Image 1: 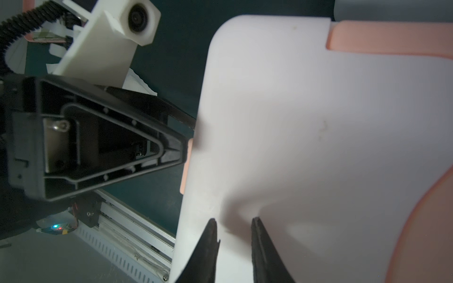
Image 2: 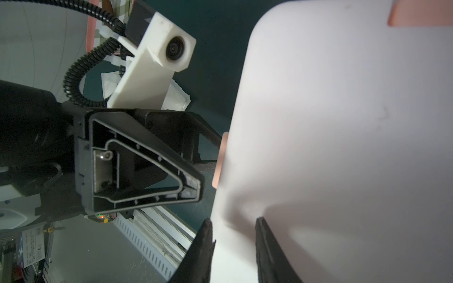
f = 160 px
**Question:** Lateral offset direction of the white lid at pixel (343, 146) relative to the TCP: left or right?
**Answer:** Looks like right.

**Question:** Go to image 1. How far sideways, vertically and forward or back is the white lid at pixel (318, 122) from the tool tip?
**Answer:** The white lid at pixel (318, 122) is 4.6cm right, 5.8cm up and 1.7cm forward.

